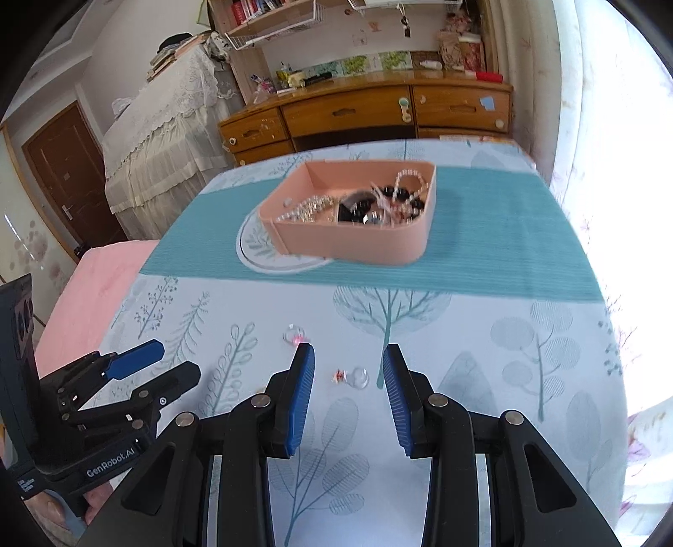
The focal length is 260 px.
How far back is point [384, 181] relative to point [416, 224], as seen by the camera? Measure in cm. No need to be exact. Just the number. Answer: 10
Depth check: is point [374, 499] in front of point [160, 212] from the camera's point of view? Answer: Yep.
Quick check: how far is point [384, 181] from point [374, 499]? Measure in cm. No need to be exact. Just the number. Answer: 32
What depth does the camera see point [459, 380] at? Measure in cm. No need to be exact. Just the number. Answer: 16
